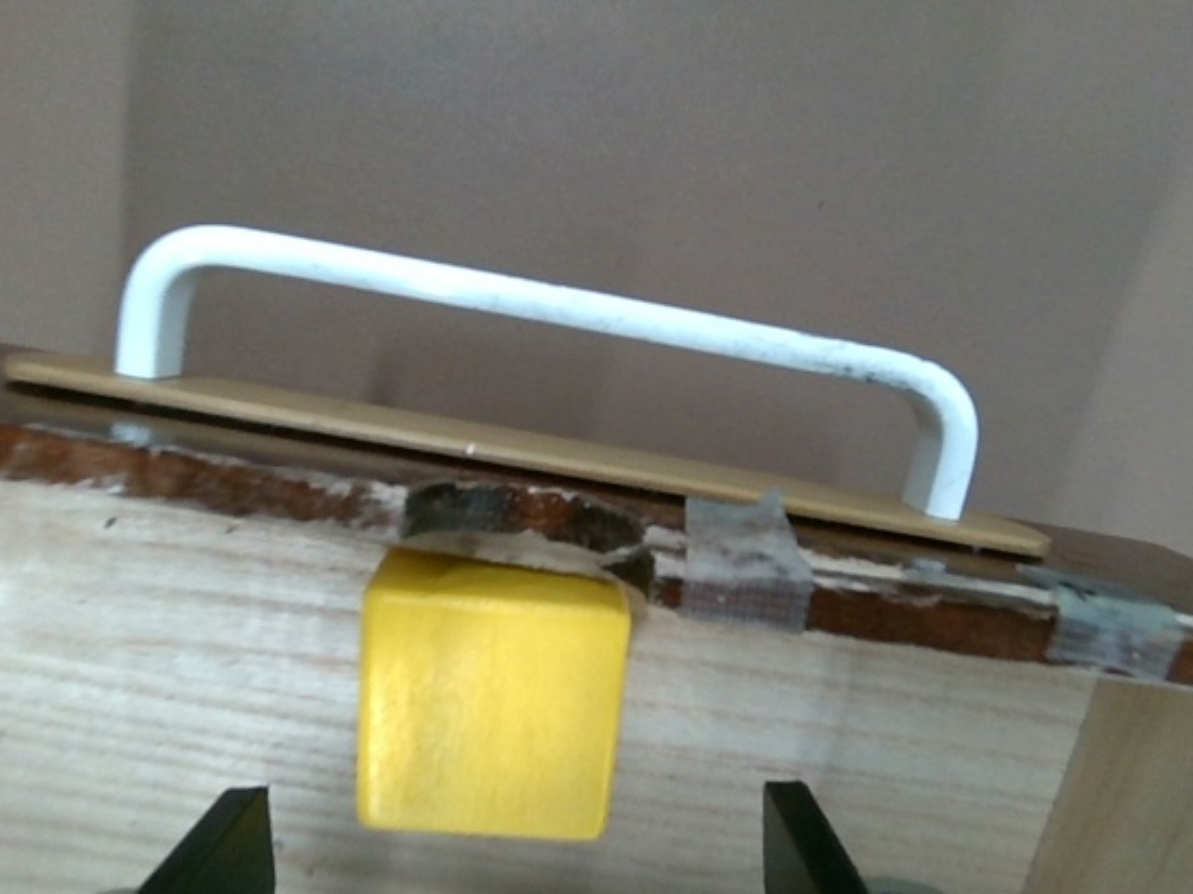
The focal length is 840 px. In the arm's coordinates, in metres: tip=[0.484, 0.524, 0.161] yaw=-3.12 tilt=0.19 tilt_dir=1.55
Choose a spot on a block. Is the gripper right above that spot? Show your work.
Block: at (491, 694)
Where the gripper would land: (518, 799)
Offset right in the picture ≈ -0.003 m
Offset up in the picture ≈ 0.027 m
Picture right, in the arm's axes = (cos(yaw), sin(yaw)) = (cos(-3.12), sin(-3.12)) = (-1.000, -0.022)
Picture up, in the arm's axes = (-sin(yaw), cos(yaw)) = (0.022, -1.000)
Move = offset right · picture right + offset up · picture up = -0.003 · (-1.000, -0.022) + 0.027 · (0.022, -1.000) = (0.004, -0.027) m
Goal = tip + move = (0.484, 0.524) + (0.004, -0.027) = (0.488, 0.497) m
Length of the move = √(0.004² + (-0.027)²) = 0.027 m
Lined up (within 0.02 m)? 0.027 ≥ 0.02, so no
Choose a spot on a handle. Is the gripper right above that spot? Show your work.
Handle: at (552, 307)
Where the gripper would land: (518, 799)
Offset right in the picture ≈ 0.008 m
Offset up in the picture ≈ 0.094 m
Picture right, in the arm's axes = (cos(yaw), sin(yaw)) = (cos(-3.12), sin(-3.12)) = (-1.000, -0.022)
Picture up, in the arm's axes = (-sin(yaw), cos(yaw)) = (0.022, -1.000)
Move = offset right · picture right + offset up · picture up = 0.008 · (-1.000, -0.022) + 0.094 · (0.022, -1.000) = (-0.006, -0.094) m
Goal = tip + move = (0.484, 0.524) + (-0.006, -0.094) = (0.478, 0.430) m
Length of the move = √((-0.006)² + (-0.094)²) = 0.094 m
Lined up (within 0.02 m)? 0.094 ≥ 0.02, so no
